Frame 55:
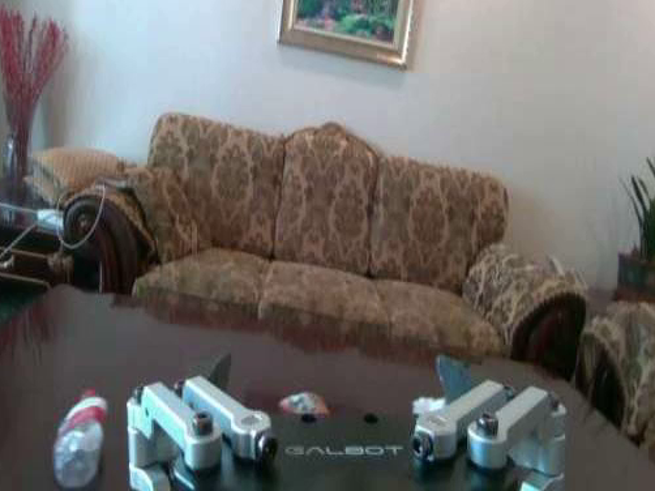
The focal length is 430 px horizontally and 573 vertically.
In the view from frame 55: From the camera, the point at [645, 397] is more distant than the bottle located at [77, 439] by 0.91 metres.
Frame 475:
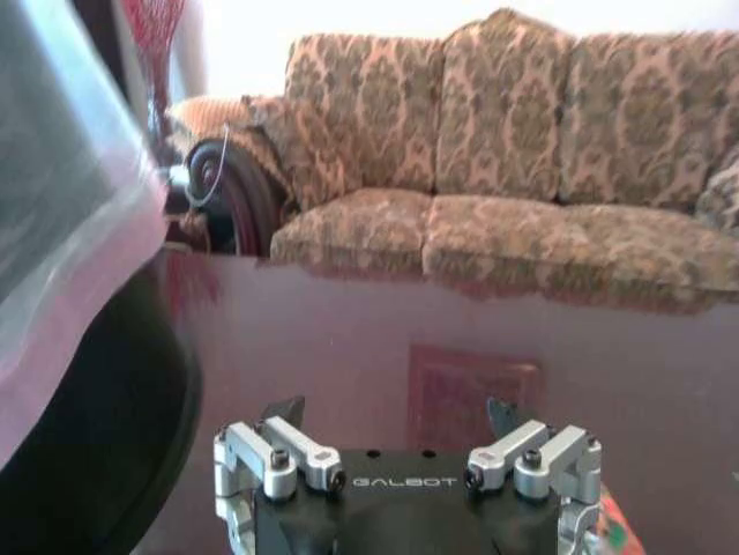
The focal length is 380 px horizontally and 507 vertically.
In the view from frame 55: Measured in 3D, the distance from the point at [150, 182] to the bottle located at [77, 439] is 1.42 metres.
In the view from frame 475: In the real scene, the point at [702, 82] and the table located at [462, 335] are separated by 1.56 metres, point to point.
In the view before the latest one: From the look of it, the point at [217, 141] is 2.38 metres from the camera.
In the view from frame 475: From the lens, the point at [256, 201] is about 1.36 metres away.
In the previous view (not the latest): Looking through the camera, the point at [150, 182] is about 1.96 metres away.
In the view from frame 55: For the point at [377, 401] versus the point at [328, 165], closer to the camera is the point at [377, 401].
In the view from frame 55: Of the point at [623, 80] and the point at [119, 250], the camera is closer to the point at [119, 250].
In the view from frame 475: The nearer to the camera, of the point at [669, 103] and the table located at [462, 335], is the table located at [462, 335].
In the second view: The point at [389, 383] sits 0.56 metres from the camera.
